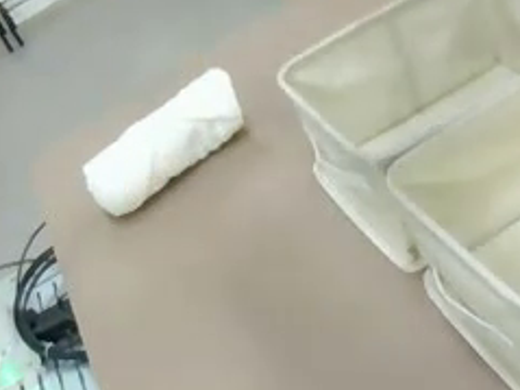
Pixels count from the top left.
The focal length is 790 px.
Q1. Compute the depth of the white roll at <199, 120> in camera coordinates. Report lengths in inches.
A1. 37.3 in

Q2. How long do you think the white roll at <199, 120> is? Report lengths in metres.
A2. 0.213 m

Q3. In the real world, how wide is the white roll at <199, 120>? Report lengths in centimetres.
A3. 8.1 cm

